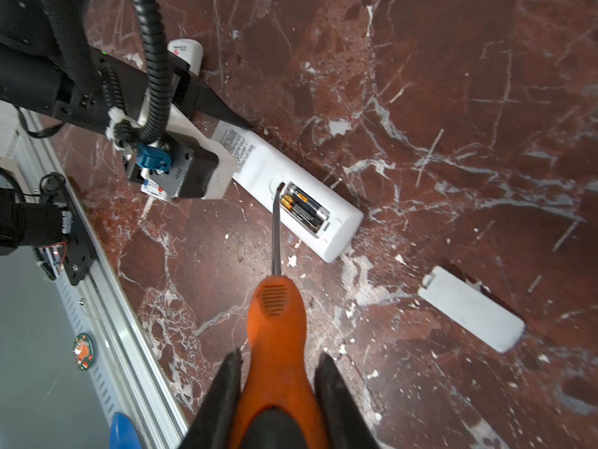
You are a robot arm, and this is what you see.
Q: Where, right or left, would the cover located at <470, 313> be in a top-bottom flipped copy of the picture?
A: Right
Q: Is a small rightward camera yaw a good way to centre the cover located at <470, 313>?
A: Yes
